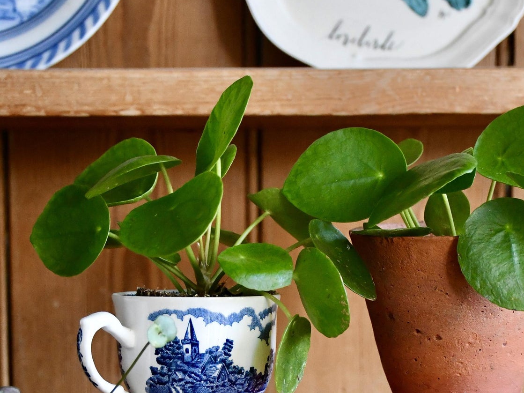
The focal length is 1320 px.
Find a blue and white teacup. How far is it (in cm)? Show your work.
Position in the image: (189, 361)
Edges: (77, 348), (271, 368)
Size in the image = √((271 − 77)² + (368 − 348)²) = 195 px
Actual size ≈ 8.6 cm
Depth = focal length × actual size ÷ size in the image = 1320 × 8.6 ÷ 195 = 58.2 cm
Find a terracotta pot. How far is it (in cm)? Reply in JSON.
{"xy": [445, 336], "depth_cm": 58.3}
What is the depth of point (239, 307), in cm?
58.5
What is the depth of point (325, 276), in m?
0.58
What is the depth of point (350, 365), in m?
0.85
